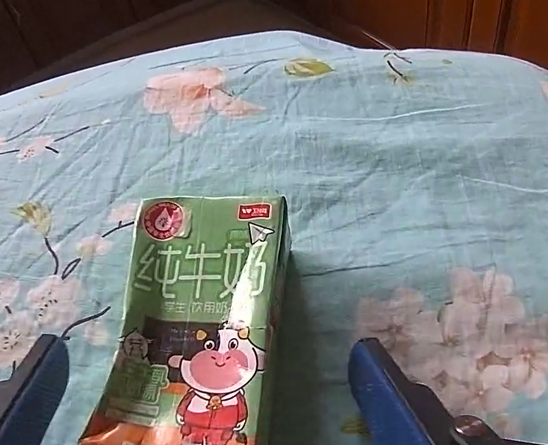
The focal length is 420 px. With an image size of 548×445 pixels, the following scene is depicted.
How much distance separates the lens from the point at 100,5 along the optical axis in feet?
3.335

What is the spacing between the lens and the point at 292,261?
141 mm

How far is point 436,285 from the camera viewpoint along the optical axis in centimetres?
13.0

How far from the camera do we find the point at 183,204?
0.400 feet

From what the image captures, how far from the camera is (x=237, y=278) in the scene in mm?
108

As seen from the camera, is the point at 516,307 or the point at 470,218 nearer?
the point at 516,307

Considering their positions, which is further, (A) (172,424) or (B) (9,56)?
(B) (9,56)

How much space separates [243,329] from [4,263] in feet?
0.386

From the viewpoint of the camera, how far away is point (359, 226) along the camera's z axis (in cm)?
14.6

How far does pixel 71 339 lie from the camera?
0.129 meters

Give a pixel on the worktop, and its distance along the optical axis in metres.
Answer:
(438, 196), 0.150 metres

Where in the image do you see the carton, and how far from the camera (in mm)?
[198, 339], 100 mm

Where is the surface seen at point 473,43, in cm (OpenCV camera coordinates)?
(33.9, -28.8, 59.4)

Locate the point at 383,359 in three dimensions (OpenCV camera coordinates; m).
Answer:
(0.029, 0.035, 0.103)

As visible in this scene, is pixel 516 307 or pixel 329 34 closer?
pixel 516 307

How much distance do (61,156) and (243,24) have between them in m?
1.019

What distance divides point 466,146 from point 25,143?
0.720 ft

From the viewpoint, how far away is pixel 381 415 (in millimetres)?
93

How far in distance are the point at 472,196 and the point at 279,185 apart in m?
0.075
